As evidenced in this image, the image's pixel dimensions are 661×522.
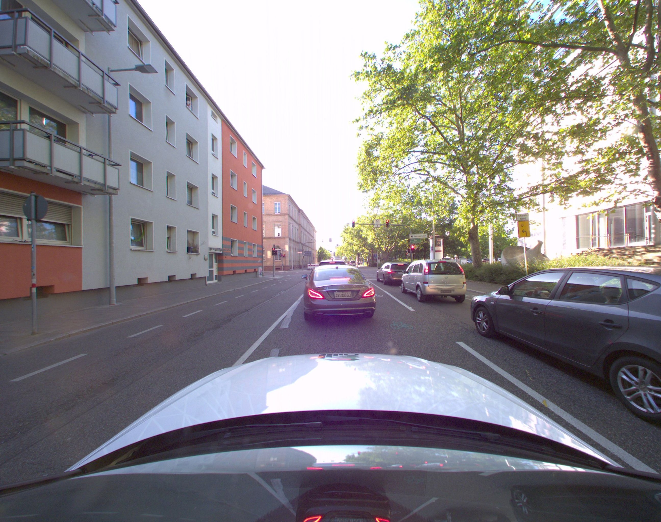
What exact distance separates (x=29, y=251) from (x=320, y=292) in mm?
8210

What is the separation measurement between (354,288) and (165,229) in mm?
11089

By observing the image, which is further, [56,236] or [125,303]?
[125,303]

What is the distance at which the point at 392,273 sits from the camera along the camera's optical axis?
15401 millimetres

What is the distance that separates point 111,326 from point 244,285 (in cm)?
1023

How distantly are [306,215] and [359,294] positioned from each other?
59.8 m

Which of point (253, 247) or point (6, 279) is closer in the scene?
point (6, 279)

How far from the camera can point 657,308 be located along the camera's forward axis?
7.76ft

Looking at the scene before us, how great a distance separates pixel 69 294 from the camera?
7985 mm

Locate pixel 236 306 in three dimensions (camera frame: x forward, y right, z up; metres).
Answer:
(9.14, -3.65, -1.72)

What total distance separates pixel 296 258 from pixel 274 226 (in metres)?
10.3

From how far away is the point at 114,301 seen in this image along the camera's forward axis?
909 centimetres

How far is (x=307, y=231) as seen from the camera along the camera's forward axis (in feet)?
227

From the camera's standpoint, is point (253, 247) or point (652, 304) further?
point (253, 247)

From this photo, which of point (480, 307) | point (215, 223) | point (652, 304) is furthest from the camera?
point (215, 223)

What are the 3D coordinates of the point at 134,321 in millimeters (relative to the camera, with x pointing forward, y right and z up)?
(7066, -5748, -1750)

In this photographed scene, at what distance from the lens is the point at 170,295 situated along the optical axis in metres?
11.6

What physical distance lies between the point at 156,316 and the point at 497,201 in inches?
927

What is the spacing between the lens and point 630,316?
99.0 inches

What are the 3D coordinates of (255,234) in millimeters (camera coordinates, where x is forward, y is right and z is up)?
(25396, -8195, 2564)

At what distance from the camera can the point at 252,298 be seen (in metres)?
10.9

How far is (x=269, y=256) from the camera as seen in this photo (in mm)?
44675

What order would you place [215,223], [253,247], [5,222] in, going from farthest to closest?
1. [253,247]
2. [215,223]
3. [5,222]
